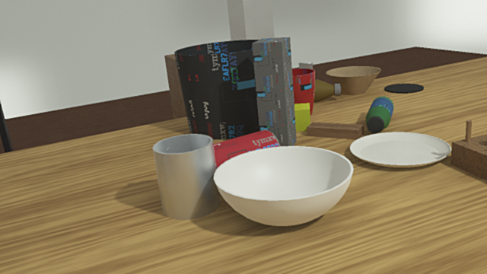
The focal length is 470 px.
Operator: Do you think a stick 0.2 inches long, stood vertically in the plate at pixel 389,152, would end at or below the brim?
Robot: Yes
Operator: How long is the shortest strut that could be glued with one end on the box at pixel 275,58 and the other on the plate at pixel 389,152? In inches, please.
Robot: 4.3 inches
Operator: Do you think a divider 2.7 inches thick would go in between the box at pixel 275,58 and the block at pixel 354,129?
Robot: No
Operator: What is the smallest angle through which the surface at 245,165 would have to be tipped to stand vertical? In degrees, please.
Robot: 23°
